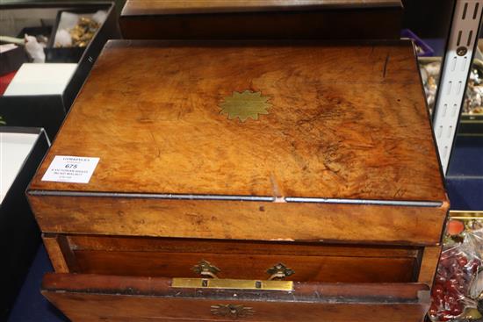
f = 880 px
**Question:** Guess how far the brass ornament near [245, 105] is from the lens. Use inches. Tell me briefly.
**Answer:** Looks like 27.7 in.

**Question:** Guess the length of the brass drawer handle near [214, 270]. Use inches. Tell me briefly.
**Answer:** 3.2 in or so.

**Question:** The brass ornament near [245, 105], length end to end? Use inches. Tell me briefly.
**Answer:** 1.6 in, roughly.

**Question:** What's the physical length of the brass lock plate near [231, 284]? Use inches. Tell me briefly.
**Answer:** I'd put the brass lock plate near [231, 284] at 3.6 in.

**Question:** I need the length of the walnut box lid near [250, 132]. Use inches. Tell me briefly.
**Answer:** It measures roughly 11.3 in.

